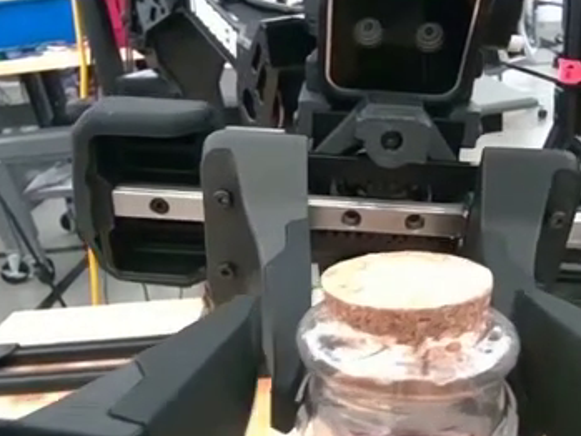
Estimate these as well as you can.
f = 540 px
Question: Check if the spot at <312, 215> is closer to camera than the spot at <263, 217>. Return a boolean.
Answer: False

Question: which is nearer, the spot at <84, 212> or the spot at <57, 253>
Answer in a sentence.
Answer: The spot at <84, 212> is closer to the camera.

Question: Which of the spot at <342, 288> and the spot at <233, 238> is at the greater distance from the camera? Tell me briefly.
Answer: The spot at <233, 238>.

